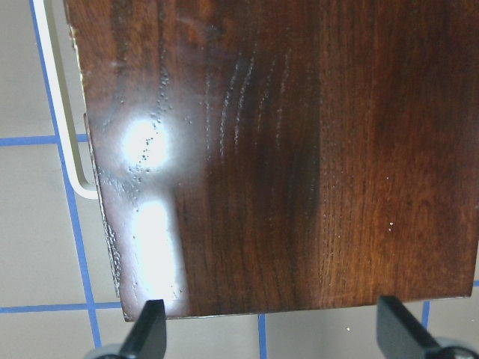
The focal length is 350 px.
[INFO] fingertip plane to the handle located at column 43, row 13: 11 centimetres
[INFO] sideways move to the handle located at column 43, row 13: left: 16 centimetres
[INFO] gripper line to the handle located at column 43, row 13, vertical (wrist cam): up: 17 centimetres
